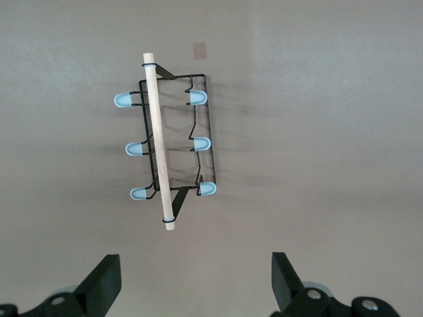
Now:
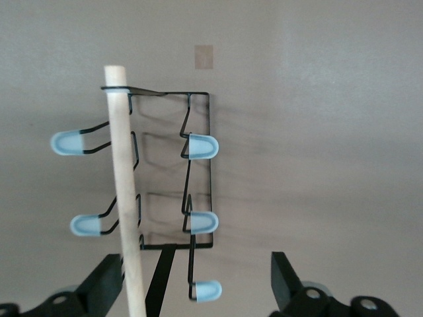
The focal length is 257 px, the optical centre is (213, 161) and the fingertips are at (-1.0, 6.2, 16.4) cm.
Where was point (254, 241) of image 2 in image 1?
[246, 181]
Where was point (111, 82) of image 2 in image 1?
[146, 61]
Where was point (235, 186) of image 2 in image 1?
[229, 140]
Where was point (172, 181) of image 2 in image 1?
[183, 139]
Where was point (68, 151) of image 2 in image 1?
[123, 105]
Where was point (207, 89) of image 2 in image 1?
[204, 72]
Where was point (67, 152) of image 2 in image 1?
[122, 106]
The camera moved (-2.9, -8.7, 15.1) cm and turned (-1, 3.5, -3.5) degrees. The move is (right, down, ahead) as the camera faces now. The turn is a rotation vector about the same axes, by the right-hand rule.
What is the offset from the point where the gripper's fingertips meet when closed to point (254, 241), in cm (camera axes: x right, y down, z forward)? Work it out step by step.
In image 1: (246, 181)
Lens distortion: small
Without the rotation = (246, 181) rotated by (1, -3.5, 3.5) degrees = (229, 178)
Shift in y = 178 - 241 = -63 px
Pixels from centre = 178 - 161 = 17 px
Depth = (focal length · move down - pixels from centre · move ahead) / shift = (257 · (-8.7) - 17 · 15.1) / (-63) = (-2235.9 - 256.7) / (-63) = -2492.6 / (-63) = 39.6 cm
Right of the camera = (x - centre x) · depth / focal length = (254 - 213) · 39.6 / 257 = 6.3 cm
Down from the camera = (y - centre y) · depth / focal length = (241 - 161) · 39.6 / 257 = 12.3 cm
From the fingertips = (right, down, depth) - fingertips = (6.3, 12.3, 39.6) - (-1.0, 6.2, 16.4) = (7.3, 6.1, 23.2) cm
Between the fingers? no
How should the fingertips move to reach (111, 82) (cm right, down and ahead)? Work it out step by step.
In image 1: (146, 61)
Lens distortion: small
Without the rotation = (146, 61) rotated by (1, -3.5, 3.5) degrees = (135, 50)
Shift in y = 50 - 82 = -32 px
Pixels from centre = 50 - 161 = -111 px
Depth = (focal length · move down - pixels from centre · move ahead) / shift = (257 · (-8.7) - (-111) · 15.1) / (-32) = (-2235.9 - (-1676.1)) / (-32) = -559.8 / (-32) = 17.5 cm
Right of the camera = (x - centre x) · depth / focal length = (111 - 213) · 17.5 / 257 = -6.9 cm
Down from the camera = (y - centre y) · depth / focal length = (82 - 161) · 17.5 / 257 = -5.4 cm
From the fingertips = (right, down, depth) - fingertips = (-6.9, -5.4, 17.5) - (-1.0, 6.2, 16.4) = (-5.9, -11.6, 1.1) cm
Between the fingers? no
